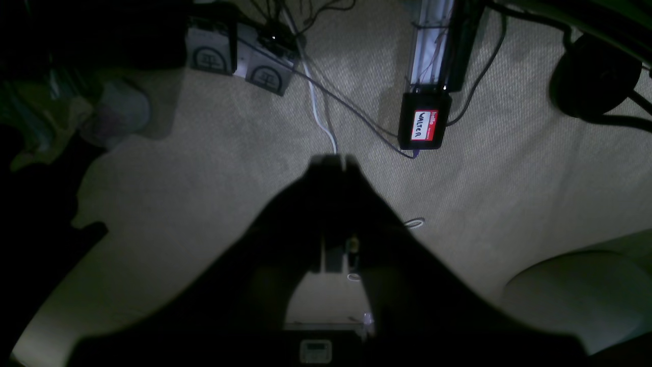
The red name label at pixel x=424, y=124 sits 60 cm from the camera.
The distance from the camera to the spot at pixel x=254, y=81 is 64 cm.
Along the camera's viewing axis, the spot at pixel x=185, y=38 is 58 cm out.
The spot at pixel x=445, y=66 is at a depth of 54 cm.
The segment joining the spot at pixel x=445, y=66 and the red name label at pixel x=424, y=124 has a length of 12 cm.
